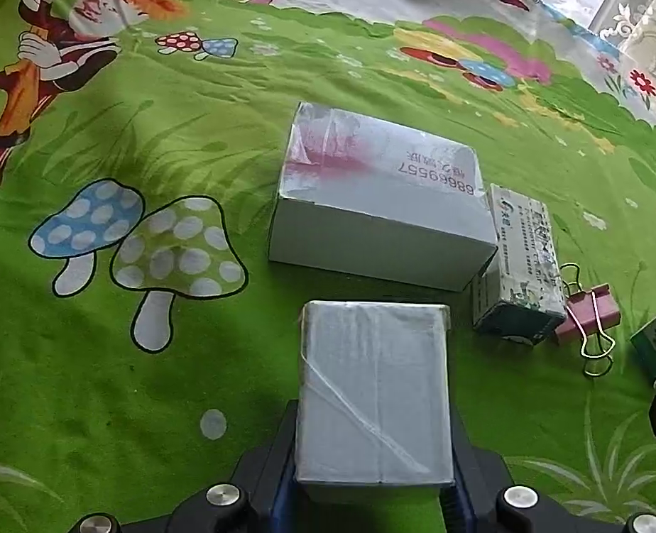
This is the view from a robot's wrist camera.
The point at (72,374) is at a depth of 13.1 centimeters.
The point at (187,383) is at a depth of 13.9 centimeters.
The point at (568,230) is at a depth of 23.7 centimeters.
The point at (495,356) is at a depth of 17.2 centimeters.
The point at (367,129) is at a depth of 18.6 centimeters.
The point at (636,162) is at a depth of 33.6 centimeters.
